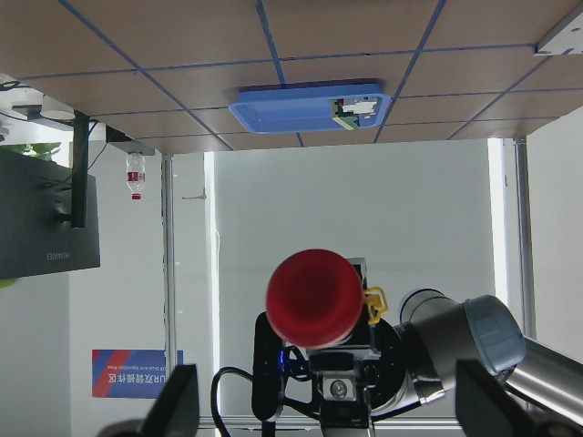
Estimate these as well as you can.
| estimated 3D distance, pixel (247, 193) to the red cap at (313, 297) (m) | 2.48 |
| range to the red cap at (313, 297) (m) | 0.21 |
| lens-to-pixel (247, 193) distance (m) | 2.66 |
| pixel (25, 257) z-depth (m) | 1.07 |
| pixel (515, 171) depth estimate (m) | 1.41 |
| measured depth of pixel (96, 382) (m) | 2.71 |
